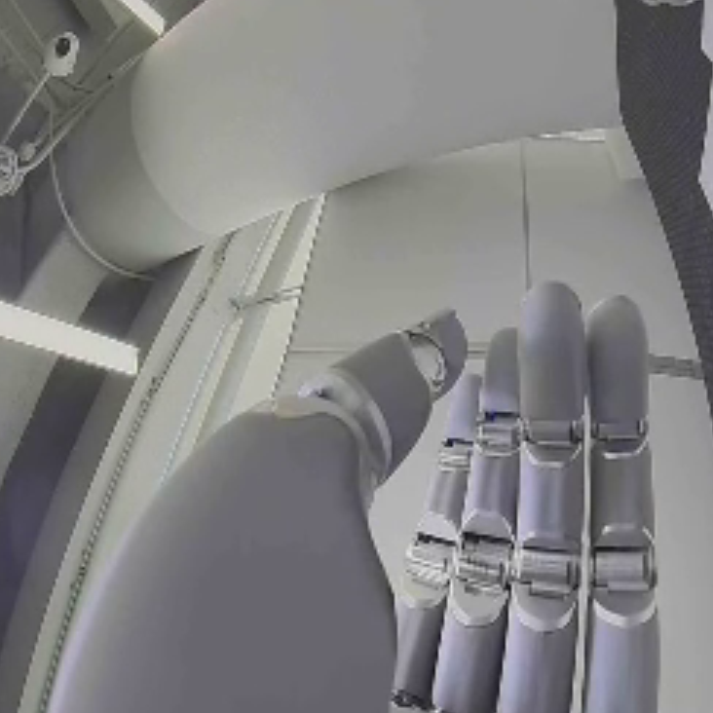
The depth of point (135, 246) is 1.67 metres.
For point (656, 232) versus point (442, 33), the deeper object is point (656, 232).
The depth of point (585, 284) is 1.15 metres.
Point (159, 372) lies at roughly 1.59 metres from the camera.
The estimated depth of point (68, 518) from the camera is 1.26 metres.
